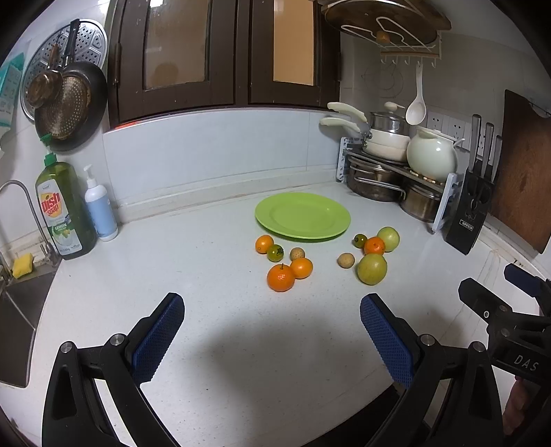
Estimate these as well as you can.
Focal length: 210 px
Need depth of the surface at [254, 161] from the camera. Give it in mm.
Close to 592 mm.
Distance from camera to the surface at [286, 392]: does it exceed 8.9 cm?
yes
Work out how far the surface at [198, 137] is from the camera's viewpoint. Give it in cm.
I'd say 48.5 cm.
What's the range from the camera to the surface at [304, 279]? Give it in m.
The surface at [304, 279] sits about 0.326 m away.
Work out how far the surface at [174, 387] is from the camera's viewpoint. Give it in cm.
Approximately 16.3 cm.
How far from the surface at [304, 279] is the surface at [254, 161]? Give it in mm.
Just about 390 mm.
